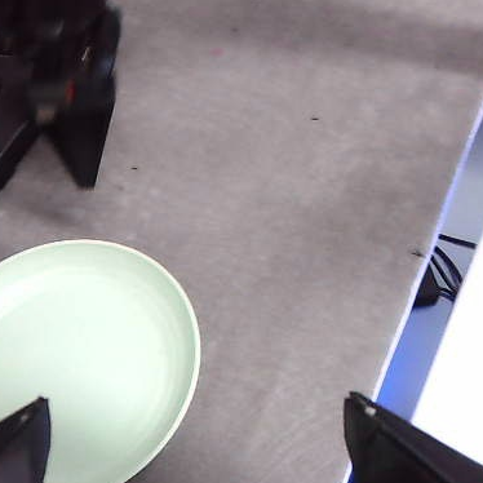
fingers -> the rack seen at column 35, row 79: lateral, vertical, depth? Left: 0.108m, up: 0.070m and forward: 0.301m.
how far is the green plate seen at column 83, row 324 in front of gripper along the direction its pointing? 0.292m.
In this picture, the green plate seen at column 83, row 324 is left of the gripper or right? Left.
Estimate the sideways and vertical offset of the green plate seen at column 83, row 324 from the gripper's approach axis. Left: 0.087m and down: 0.103m.
